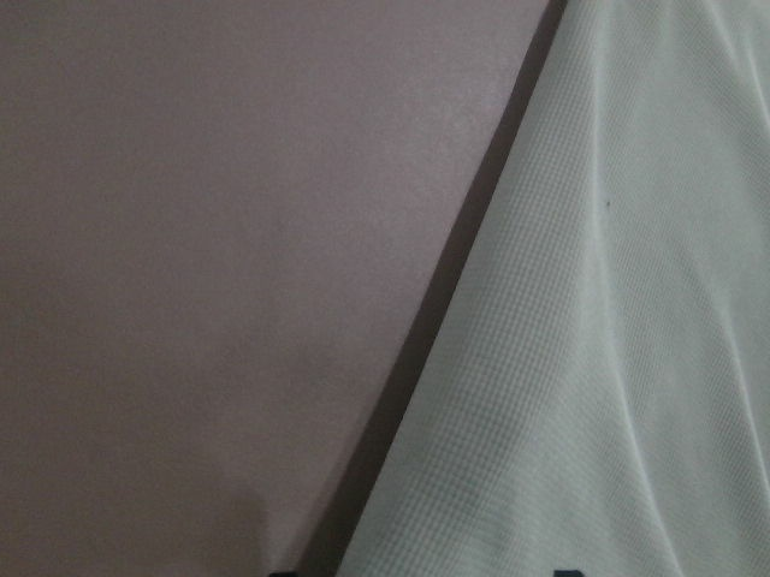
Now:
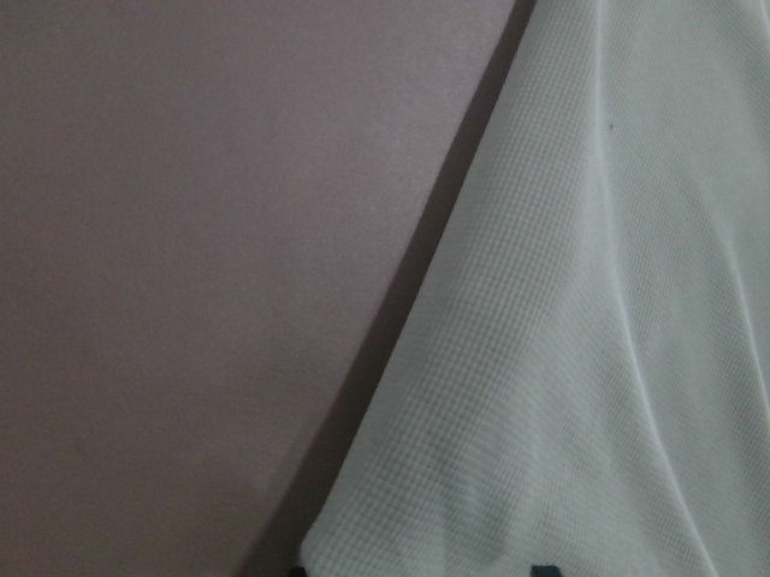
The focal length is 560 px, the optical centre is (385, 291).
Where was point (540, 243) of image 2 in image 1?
[539, 332]
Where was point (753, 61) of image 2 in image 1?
[747, 129]
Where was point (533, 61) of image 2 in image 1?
[532, 149]
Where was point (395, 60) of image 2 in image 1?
[399, 152]
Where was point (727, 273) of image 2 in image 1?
[722, 340]
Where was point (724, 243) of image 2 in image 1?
[720, 310]
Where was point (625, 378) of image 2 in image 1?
[622, 453]
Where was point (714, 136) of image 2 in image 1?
[708, 205]
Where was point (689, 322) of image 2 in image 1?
[686, 391]
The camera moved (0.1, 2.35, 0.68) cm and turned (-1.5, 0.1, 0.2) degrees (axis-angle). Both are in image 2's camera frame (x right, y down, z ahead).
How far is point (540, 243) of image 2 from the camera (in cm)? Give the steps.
Match in image 1: (539, 332)
Lens distortion: small
Without the rotation = (539, 332) rotated by (1.5, -0.1, -0.2) degrees = (538, 317)
Shift in y = 317 - 243 = 74 px
Pixels from centre = 317 - 291 = 26 px
Depth = (focal length · move down - pixels from centre · move ahead) / shift = (560 · 2.35 - 26 · 0.68) / 74 = (1316 - 17.68) / 74 = 1298.32 / 74 = 17.5 cm
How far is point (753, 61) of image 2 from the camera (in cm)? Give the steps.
Match in image 1: (747, 129)
Lens distortion: small
Without the rotation = (747, 129) rotated by (1.5, -0.1, -0.2) degrees = (748, 112)
Shift in y = 112 - 61 = 51 px
Pixels from centre = 112 - 291 = -179 px
Depth = (focal length · move down - pixels from centre · move ahead) / shift = (560 · 2.35 - (-179) · 0.68) / 51 = (1316 - (-121.72)) / 51 = 1437.72 / 51 = 28.2 cm
